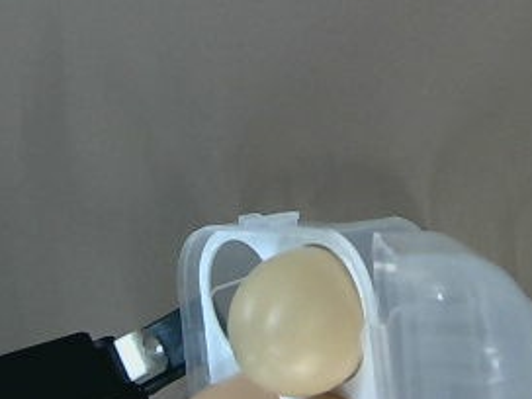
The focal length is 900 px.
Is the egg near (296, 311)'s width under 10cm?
Yes
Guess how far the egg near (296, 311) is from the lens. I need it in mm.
265mm
